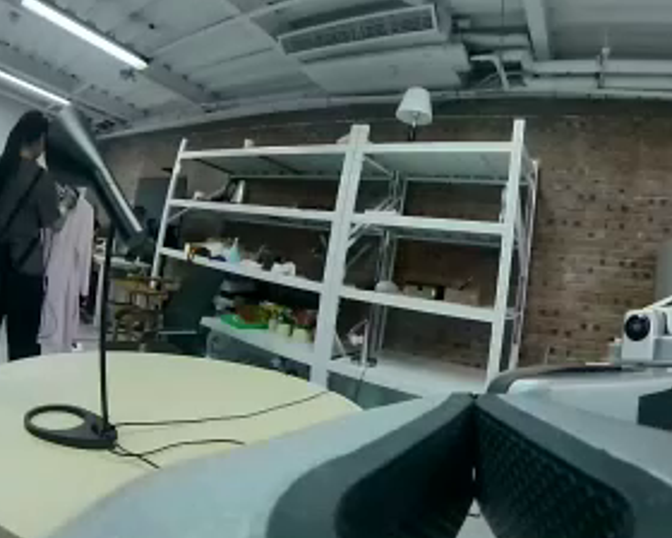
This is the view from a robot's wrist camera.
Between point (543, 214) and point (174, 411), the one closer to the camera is point (174, 411).
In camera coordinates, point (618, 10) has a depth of 1.34 m.
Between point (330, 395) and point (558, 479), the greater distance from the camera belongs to point (330, 395).
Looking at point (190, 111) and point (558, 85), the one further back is point (190, 111).
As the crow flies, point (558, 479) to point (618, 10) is 2.51 m.
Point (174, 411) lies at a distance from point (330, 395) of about 0.46 m.
